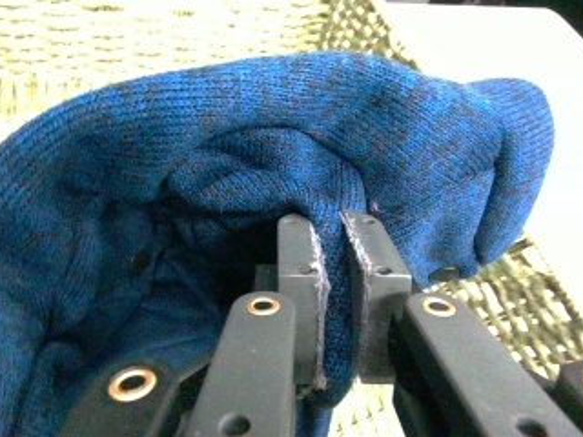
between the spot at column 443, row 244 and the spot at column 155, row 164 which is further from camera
spot at column 443, row 244
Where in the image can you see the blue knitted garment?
column 270, row 155
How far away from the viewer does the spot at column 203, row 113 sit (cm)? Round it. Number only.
9
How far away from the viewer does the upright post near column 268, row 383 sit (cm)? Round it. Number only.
Not in the image
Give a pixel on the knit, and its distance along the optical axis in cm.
column 334, row 237, 10 centimetres
